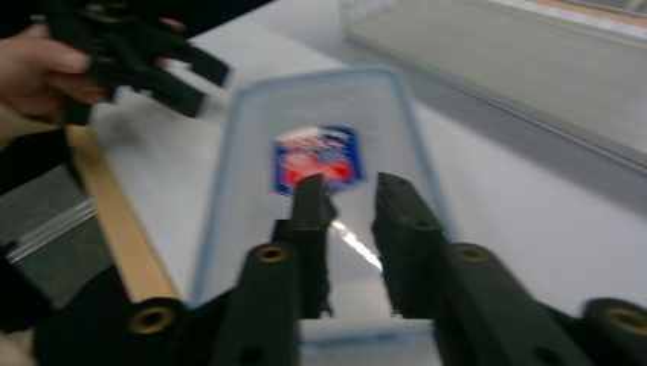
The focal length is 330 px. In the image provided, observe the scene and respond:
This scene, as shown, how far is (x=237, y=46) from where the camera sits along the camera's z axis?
1.432ft

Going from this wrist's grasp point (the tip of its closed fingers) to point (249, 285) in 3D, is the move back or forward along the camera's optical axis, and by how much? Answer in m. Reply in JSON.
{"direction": "back", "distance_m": 0.050}

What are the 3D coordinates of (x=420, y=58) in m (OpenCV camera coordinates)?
(0.105, -0.134, 0.353)

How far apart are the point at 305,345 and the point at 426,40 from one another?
0.335 meters

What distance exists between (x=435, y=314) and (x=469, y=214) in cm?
18.0

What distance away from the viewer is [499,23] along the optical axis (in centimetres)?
37.1

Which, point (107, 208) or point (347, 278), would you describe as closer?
point (347, 278)

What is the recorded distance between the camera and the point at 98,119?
0.370 m

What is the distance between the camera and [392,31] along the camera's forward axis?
0.392m

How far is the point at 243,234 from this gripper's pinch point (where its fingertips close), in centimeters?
15.9

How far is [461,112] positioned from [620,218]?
0.142 meters

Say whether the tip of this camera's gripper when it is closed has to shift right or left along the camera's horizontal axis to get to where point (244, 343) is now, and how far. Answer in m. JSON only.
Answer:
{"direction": "left", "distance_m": 0.020}

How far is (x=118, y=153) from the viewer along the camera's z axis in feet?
1.089

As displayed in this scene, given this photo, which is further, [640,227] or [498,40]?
[498,40]

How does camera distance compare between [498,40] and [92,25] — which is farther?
[498,40]

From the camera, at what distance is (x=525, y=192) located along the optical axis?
9.54 inches

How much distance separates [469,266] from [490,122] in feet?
0.864

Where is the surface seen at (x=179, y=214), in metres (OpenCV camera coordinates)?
(-0.119, 0.025, 0.275)

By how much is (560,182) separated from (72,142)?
18.11 inches

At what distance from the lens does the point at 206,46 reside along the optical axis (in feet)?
1.465

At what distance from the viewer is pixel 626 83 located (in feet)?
0.924

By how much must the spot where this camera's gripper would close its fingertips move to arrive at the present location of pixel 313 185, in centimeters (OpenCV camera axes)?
(-1.2, -0.8, -0.9)

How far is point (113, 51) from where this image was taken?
0.237m

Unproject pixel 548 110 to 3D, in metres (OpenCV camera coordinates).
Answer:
(0.188, -0.061, 0.273)

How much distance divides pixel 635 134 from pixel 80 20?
0.415 meters
